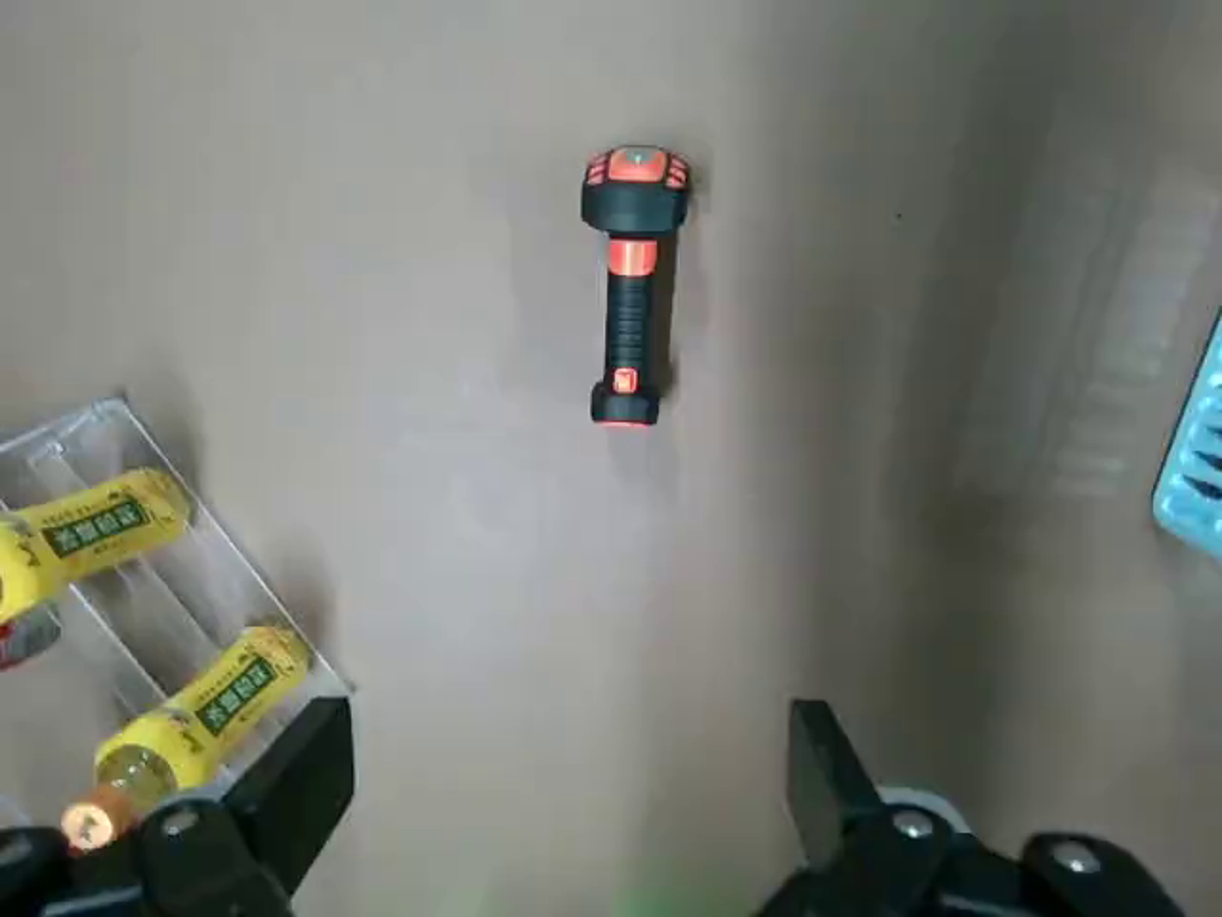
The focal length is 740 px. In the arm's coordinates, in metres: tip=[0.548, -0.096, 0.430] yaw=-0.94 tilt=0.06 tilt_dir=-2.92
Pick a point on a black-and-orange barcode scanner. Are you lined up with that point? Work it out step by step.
Black-and-orange barcode scanner: pixel (634, 190)
Where the gripper would land: (625, 437)
Gap right in the picture ≈ 0.010 m
Gap up in the picture ≈ 0.168 m
Picture right, in the arm's axes = (cos(yaw), sin(yaw)) = (cos(-0.94), sin(-0.94)) = (0.590, -0.808)
Picture up, in the arm's axes = (-sin(yaw), cos(yaw)) = (0.808, 0.590)
Move = gap right * picture right + gap up * picture up = 0.010 * (0.590, -0.808) + 0.168 * (0.808, 0.590) = (0.142, 0.091) m
Target = tip + move = (0.548, -0.096) + (0.142, 0.091) = (0.690, -0.005) m
Distance to move = sqrt(0.142^2 + 0.091^2) = 0.169 m
Lined up (within 0.02 m)? 0.169 >= 0.02, so no
